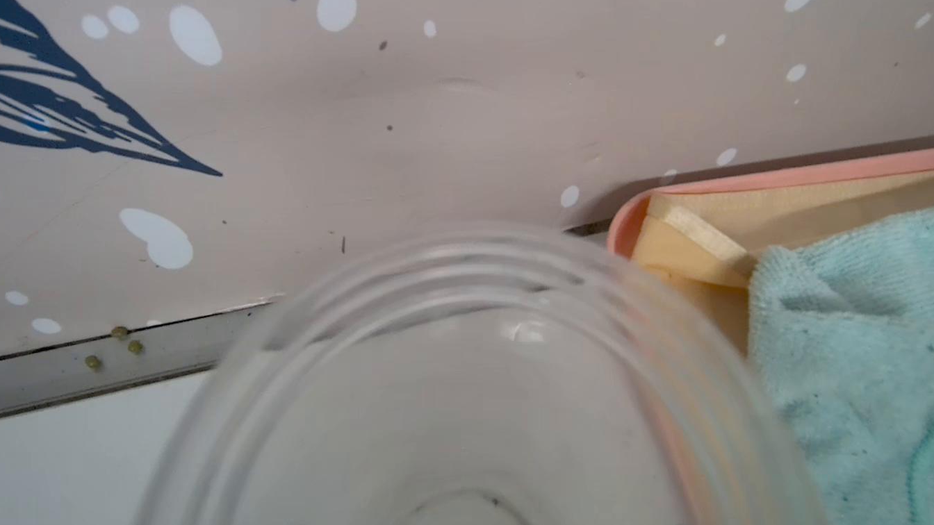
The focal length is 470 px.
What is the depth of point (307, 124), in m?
0.157
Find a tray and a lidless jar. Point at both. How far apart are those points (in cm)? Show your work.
Tray: pixel (845, 172), depth ≈ 20.8 cm
Lidless jar: pixel (467, 487), depth ≈ 15.7 cm
Gap in the image plane ≈ 19.9 cm
Depth gap = 20.8 - 15.7 = 5.1 cm
Straight-line distance = √(gap in the image plane² + depth gap²) = √(19.9² + 5.1²) = 20.5 cm
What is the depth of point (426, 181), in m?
0.188
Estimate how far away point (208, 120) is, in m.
0.147
